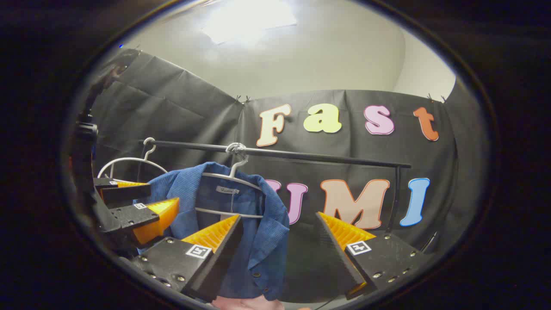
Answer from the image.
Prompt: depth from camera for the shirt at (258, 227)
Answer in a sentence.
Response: The shirt at (258, 227) sits 12.2 in from the camera.

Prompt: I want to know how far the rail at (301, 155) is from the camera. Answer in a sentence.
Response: The depth of the rail at (301, 155) is 12.7 in.

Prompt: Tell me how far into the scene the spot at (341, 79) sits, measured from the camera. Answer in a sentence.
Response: Along the camera's viewing axis, the spot at (341, 79) is 34.1 in out.

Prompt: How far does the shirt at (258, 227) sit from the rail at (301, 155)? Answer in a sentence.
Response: The rail at (301, 155) and the shirt at (258, 227) sit about 9.4 in from each other.

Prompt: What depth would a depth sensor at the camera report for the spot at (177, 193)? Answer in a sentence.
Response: The spot at (177, 193) sits 8.6 in from the camera.

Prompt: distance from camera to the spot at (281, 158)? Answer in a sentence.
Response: The distance from the camera to the spot at (281, 158) is 32.9 in.

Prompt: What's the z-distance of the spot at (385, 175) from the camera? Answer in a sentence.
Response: The depth of the spot at (385, 175) is 20.2 in.

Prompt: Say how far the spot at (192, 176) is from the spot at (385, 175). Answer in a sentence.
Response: The 3D distance between the spot at (192, 176) and the spot at (385, 175) comes to 30.3 in.

